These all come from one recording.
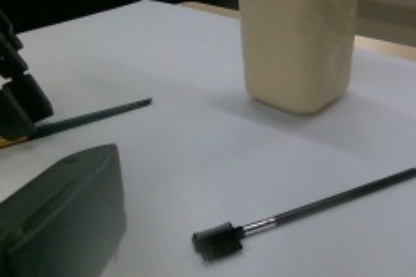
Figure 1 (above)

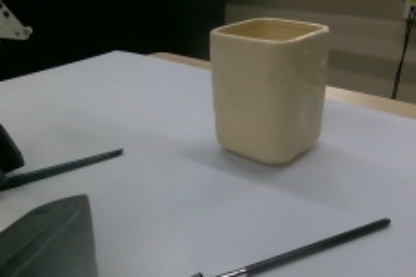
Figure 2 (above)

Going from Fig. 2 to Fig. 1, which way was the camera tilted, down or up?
down
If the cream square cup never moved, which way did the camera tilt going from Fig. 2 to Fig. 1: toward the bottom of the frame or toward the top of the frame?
toward the bottom of the frame
